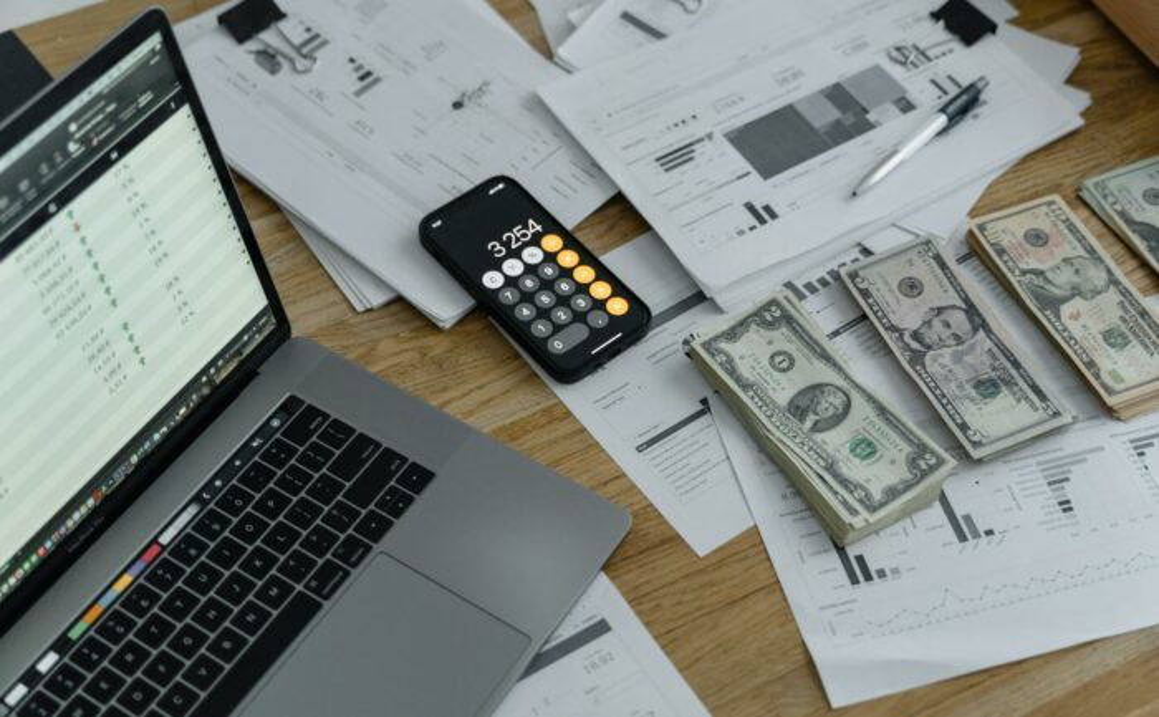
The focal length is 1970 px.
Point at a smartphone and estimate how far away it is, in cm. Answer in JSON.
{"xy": [535, 279], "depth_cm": 114.2}
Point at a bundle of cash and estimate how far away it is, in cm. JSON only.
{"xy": [820, 419], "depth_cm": 109.4}
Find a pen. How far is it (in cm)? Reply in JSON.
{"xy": [926, 133], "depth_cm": 120.2}
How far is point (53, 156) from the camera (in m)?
0.91
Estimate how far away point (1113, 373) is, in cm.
111.9
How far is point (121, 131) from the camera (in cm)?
94.1
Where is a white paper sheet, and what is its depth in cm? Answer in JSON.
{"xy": [661, 406], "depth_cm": 111.8}
